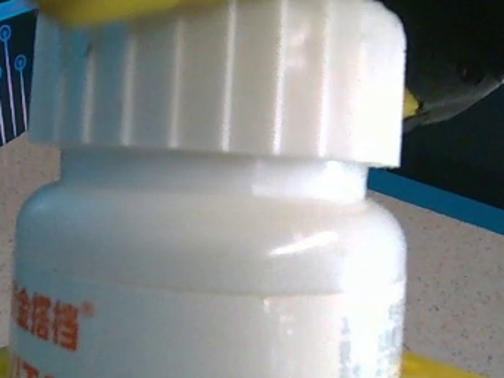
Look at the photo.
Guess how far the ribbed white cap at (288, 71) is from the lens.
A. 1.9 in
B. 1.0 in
A. 1.9 in
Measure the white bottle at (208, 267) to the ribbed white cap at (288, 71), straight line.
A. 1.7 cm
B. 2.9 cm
A. 1.7 cm
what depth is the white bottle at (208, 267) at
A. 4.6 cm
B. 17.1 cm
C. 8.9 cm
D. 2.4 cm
A. 4.6 cm
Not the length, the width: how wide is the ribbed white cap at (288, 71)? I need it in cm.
1.2 cm
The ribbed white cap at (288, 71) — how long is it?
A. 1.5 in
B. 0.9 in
A. 1.5 in
